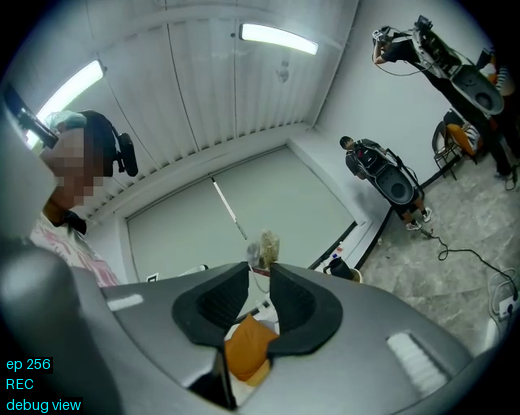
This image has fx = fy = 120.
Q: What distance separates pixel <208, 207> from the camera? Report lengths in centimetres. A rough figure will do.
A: 178
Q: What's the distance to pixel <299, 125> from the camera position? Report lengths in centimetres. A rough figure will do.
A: 263
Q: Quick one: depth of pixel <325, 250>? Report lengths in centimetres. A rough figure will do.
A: 164
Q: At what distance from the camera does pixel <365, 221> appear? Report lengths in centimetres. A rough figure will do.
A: 171
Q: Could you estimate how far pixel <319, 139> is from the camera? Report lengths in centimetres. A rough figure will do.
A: 260
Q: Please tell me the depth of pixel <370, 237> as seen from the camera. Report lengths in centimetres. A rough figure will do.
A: 155
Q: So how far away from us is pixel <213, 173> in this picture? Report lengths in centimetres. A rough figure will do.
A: 205
